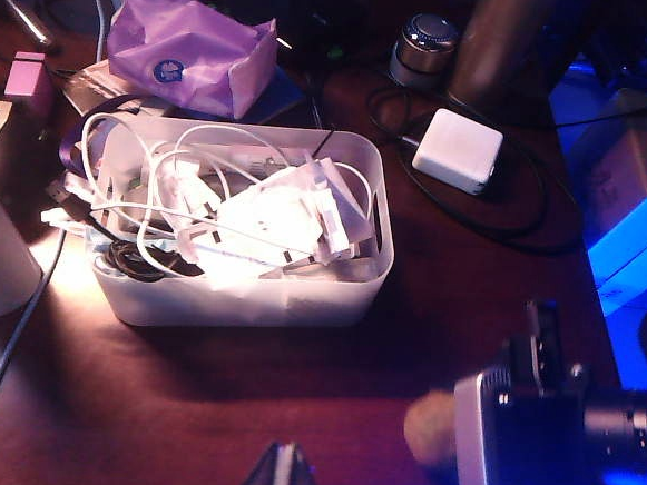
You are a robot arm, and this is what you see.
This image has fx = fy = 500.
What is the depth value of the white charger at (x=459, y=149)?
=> 0.534 m.
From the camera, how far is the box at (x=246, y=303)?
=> 0.389 m.
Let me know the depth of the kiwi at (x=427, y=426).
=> 0.368 m.
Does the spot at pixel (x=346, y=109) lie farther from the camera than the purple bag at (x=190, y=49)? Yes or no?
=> Yes.
